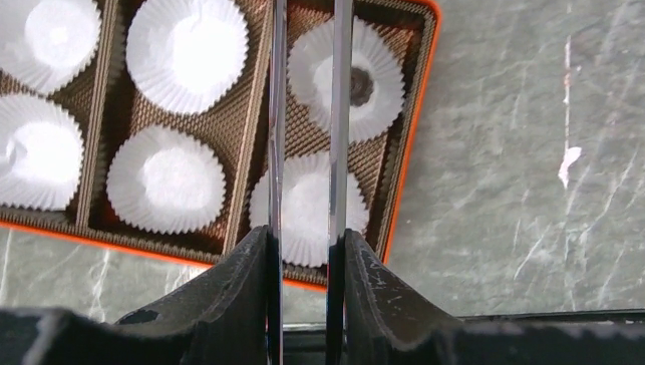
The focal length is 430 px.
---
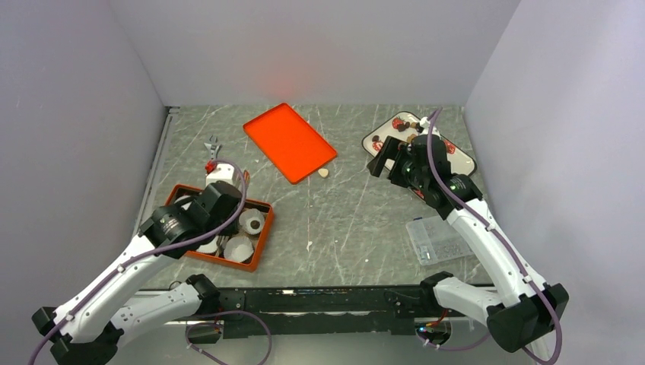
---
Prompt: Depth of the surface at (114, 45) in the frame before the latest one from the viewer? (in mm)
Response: It's roughly 288 millimetres from the lens.

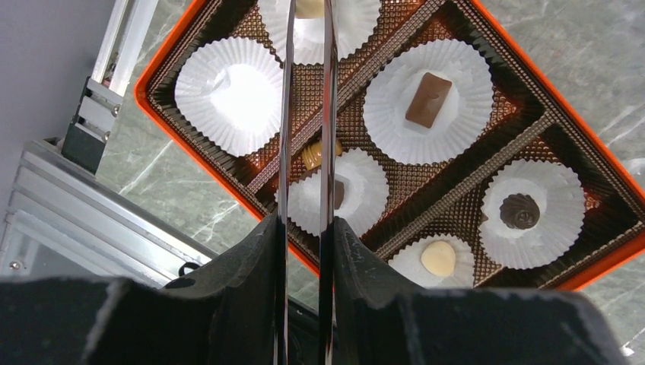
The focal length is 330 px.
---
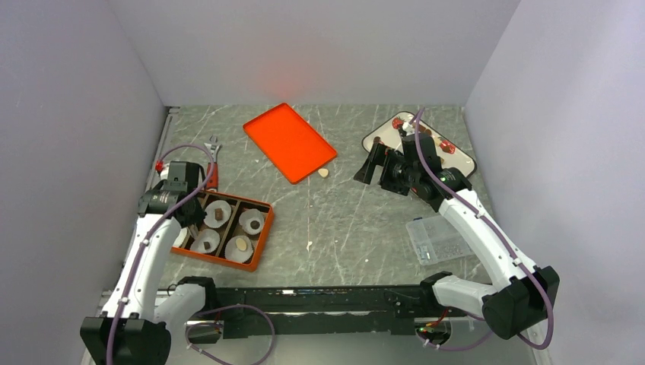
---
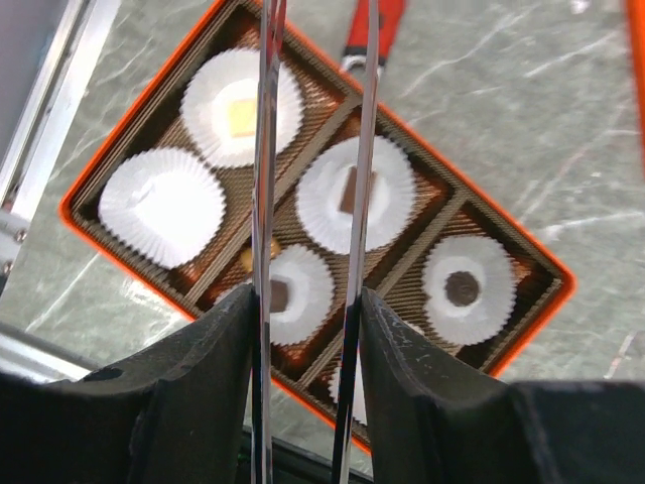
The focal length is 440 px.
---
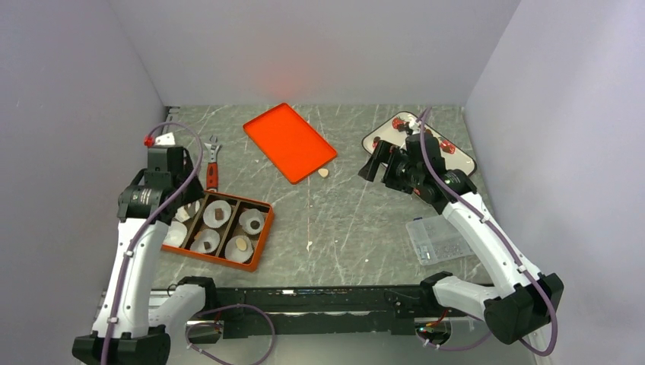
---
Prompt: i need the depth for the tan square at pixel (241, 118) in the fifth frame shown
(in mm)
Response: Roughly 320 millimetres from the viewpoint.

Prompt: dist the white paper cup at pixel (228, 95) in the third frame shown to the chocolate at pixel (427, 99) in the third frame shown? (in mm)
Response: roughly 154 millimetres

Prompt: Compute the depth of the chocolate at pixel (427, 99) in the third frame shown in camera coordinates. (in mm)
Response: 240 millimetres or so.

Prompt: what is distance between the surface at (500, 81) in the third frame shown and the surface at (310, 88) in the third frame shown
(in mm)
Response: They're about 133 millimetres apart.

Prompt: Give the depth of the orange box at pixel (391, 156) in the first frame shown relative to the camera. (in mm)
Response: Roughly 307 millimetres.

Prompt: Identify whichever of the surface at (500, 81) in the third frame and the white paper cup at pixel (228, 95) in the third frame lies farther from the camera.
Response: The white paper cup at pixel (228, 95) in the third frame, it's more distant.

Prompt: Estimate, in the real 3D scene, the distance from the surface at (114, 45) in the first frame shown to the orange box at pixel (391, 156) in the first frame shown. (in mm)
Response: Around 202 millimetres.

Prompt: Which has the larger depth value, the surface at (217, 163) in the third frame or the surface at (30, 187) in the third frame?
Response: The surface at (30, 187) in the third frame is the more distant one.

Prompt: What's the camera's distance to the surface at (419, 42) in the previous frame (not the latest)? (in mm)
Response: The depth is 344 millimetres.

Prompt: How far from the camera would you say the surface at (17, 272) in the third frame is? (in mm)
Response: 355 millimetres or so.

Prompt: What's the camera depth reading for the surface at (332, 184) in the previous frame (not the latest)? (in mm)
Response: The depth is 332 millimetres.

